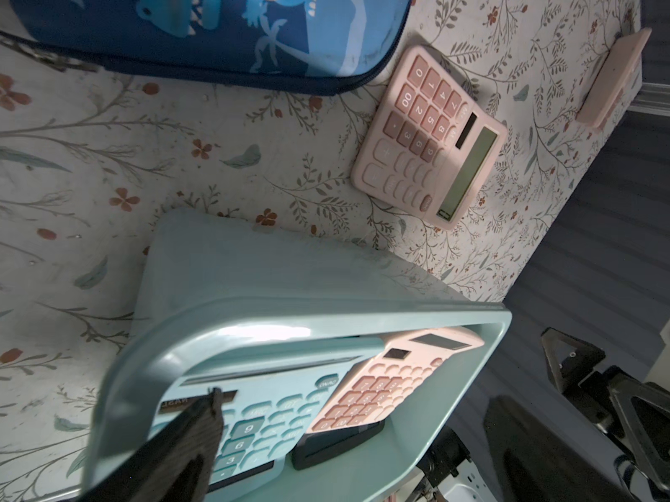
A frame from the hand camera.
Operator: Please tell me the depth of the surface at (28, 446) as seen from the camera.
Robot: 8.8 in.
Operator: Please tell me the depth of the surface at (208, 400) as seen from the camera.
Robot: 3.8 in.
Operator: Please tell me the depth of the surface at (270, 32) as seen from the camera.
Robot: 5.9 in.
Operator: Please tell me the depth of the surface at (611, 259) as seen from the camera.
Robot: 23.2 in.
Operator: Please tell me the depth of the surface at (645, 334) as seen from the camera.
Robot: 21.1 in.
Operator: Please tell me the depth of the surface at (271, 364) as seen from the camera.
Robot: 4.7 in.
